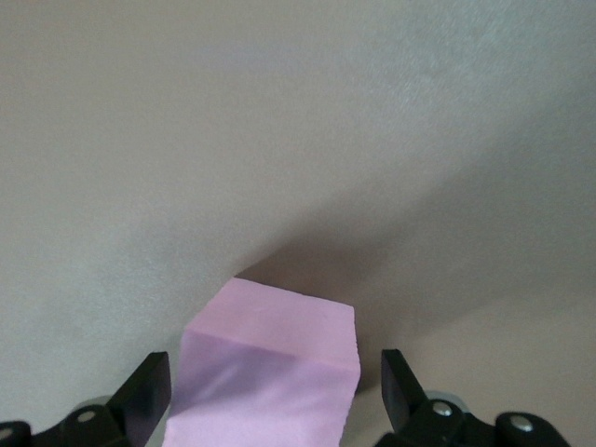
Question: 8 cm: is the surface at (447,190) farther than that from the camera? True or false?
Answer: True

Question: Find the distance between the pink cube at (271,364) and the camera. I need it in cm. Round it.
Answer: About 12 cm

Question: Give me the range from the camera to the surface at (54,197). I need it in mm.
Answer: About 189 mm

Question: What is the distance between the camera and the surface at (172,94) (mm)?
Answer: About 174 mm

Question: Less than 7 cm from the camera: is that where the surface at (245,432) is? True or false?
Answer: False

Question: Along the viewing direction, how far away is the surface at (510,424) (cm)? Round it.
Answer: About 9 cm

